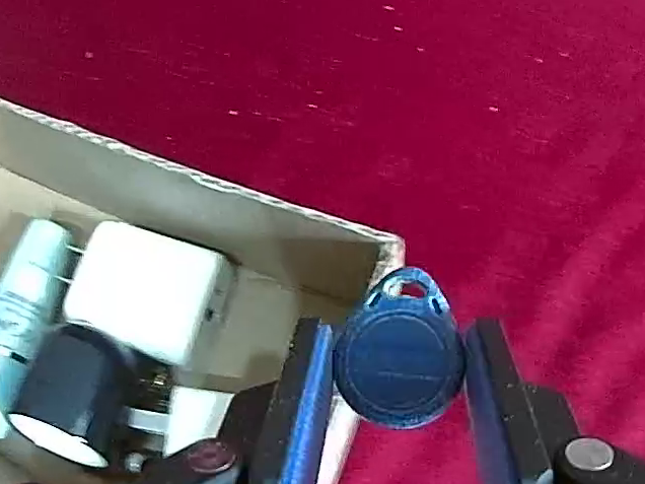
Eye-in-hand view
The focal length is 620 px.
width of the blue key fob more than 50 millimetres? -> no
To bring the small white adapter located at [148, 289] to the blue key fob, is the motion to the right or to the left in the image? -> right
Look at the small white adapter. Is the blue key fob farther from the camera than that, or closer? -> closer
